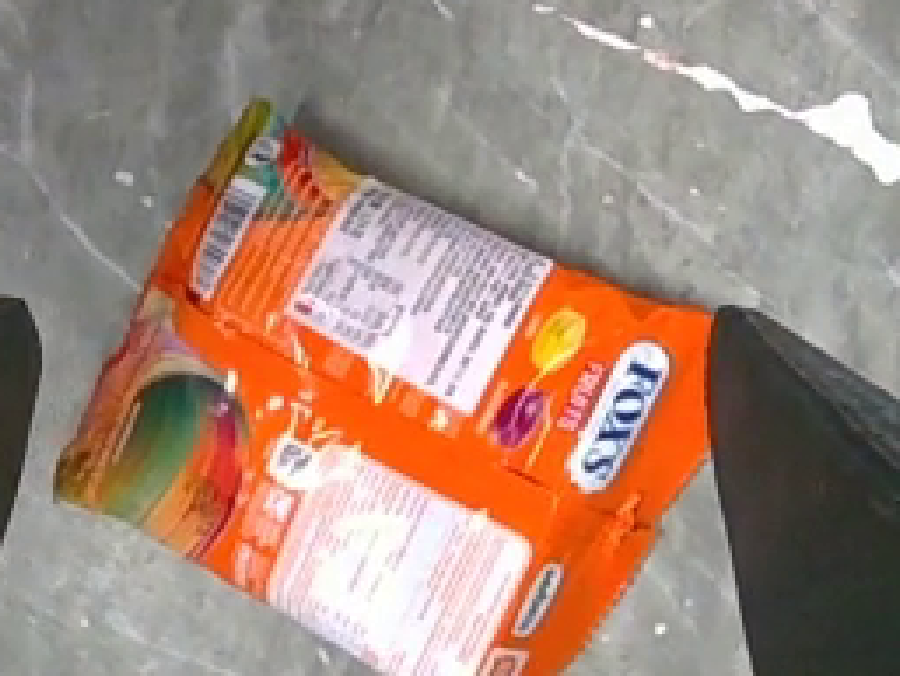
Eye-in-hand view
What depth does the camera see the orange packet near (428,436) at?
(A) 622 mm
(B) 223 mm
(C) 133 mm
(D) 372 mm
(D) 372 mm
check: width of the orange packet near (428,436) < 200 mm?
(A) No
(B) Yes
(B) Yes
